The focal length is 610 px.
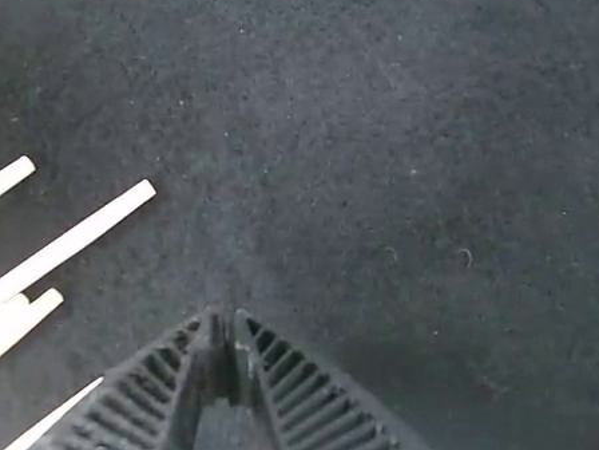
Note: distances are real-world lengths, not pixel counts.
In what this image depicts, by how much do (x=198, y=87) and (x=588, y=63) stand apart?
0.099 metres

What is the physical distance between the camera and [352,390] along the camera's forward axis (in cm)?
10.1

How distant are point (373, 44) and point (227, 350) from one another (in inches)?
3.45

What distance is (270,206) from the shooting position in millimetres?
156

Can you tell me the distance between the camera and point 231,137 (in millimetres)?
160

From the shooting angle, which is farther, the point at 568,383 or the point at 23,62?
the point at 23,62

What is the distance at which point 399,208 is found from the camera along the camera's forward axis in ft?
0.506

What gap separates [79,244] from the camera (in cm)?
15.7

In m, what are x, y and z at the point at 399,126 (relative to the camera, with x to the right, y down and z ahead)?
(0.025, -0.025, 0.158)

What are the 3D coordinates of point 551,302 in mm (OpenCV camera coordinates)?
(60, 18, 148)

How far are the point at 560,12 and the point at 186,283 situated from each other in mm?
117

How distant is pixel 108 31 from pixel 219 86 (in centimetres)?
3.5

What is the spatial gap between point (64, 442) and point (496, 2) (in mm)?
144

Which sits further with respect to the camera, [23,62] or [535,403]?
[23,62]

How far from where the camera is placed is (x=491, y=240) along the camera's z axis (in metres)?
0.152

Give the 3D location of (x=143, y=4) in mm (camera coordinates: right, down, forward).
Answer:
(-43, -60, 168)

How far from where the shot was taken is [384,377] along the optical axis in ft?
0.483

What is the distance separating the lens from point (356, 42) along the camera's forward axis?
162mm

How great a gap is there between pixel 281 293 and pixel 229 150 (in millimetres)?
40

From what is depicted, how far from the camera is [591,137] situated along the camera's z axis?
15.4 cm
